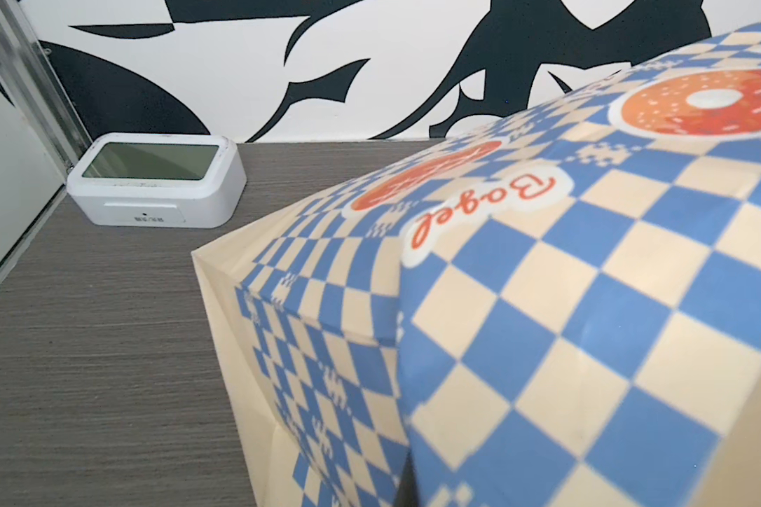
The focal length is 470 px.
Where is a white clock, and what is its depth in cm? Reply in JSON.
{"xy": [144, 178], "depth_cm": 42.2}
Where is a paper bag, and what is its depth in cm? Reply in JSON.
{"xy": [691, 316], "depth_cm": 5.7}
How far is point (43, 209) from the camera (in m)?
0.524
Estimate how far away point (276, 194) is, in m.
0.477
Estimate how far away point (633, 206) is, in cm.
6.9
